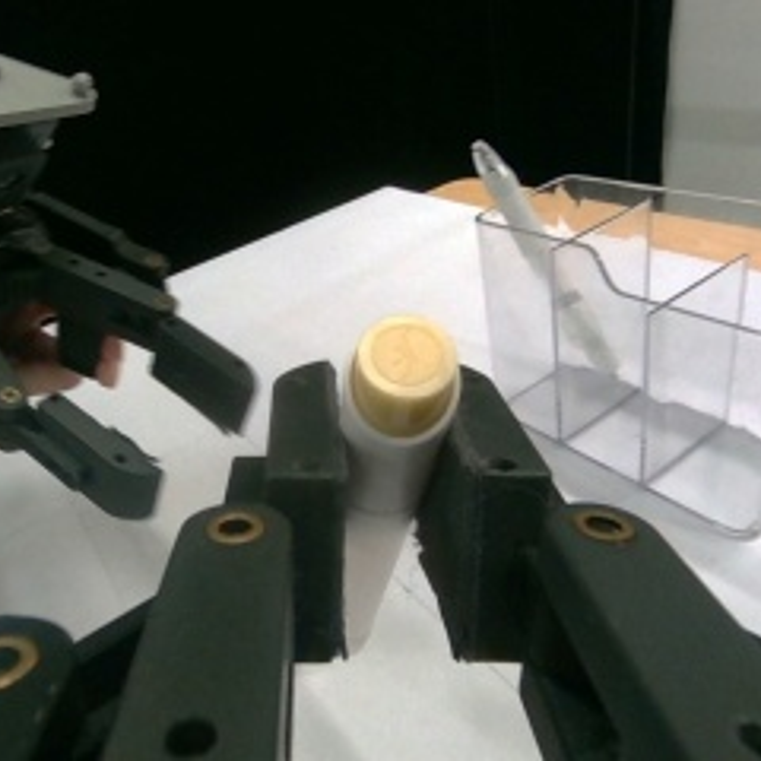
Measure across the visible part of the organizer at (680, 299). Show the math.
Physical span ≈ 11.6 cm
Edges: (644, 486), (685, 194)
Span in the image = √((685 - 644)² + (486 - 194)²) = 295 px
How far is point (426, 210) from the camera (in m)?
0.604
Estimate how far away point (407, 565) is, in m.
0.269
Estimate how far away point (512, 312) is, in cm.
29.7
